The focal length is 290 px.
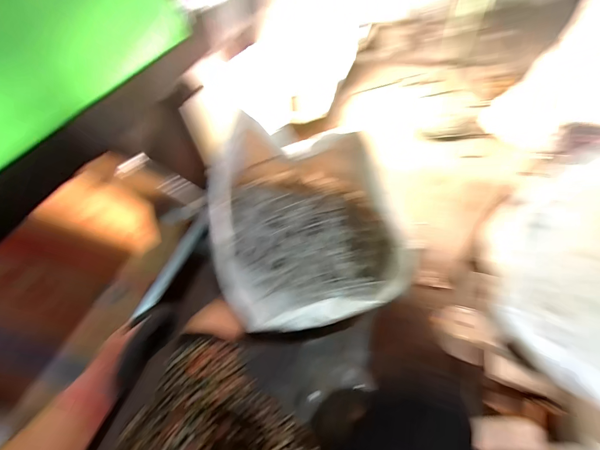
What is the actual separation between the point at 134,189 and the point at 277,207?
1.591ft

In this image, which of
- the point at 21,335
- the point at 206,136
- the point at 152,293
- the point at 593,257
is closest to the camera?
the point at 593,257

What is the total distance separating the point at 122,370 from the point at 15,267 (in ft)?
2.303

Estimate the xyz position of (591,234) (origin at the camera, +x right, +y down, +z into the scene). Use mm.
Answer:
(465, 15, 456)

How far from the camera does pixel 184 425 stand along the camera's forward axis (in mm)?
443

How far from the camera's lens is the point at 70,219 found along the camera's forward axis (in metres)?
0.966

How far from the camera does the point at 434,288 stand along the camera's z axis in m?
1.107

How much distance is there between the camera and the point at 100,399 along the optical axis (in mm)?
354

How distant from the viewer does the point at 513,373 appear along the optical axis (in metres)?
0.643

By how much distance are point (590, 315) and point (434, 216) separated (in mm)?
1140

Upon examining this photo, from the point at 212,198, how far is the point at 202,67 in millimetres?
563

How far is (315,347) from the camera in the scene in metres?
0.844

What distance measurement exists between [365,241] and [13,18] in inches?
36.29

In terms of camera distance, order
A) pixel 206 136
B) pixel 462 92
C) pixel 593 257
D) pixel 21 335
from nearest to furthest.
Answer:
pixel 593 257 → pixel 21 335 → pixel 206 136 → pixel 462 92

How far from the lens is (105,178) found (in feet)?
3.376

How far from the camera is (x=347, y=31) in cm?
161.9

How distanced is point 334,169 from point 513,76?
1.272 m

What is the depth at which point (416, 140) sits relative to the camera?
167.7cm

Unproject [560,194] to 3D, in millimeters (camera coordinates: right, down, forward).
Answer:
(445, -52, 489)

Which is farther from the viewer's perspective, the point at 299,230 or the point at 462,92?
the point at 462,92

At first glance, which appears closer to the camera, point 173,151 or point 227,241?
point 227,241

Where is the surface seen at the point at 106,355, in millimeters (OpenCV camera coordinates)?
(-256, 173, 378)

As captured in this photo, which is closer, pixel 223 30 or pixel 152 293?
pixel 152 293
